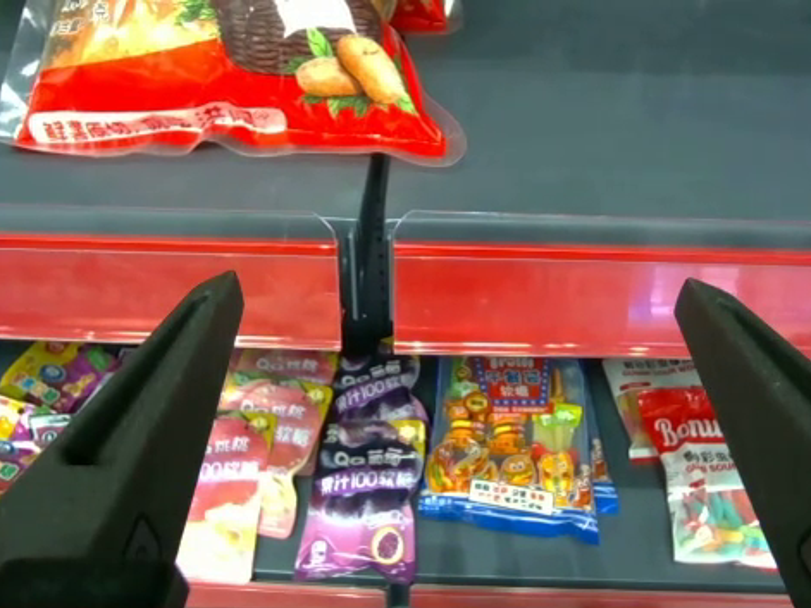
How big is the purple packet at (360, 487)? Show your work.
Real size ≈ 15.1 cm
Edges: (354, 570), (366, 422)
Apparent size = √((366 − 354)² + (570 − 422)²) = 148 px
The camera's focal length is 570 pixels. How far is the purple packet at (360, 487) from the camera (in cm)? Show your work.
Depth = focal length × real size / apparent size = 570 × 15.1 / 148 = 58.2 cm
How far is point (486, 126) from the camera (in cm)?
25.6
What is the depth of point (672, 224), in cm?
21.4
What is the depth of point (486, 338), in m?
0.233
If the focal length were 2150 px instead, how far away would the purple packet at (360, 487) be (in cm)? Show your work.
Depth = focal length × real size / apparent size = 2150 × 15.1 / 148 = 219.4 cm
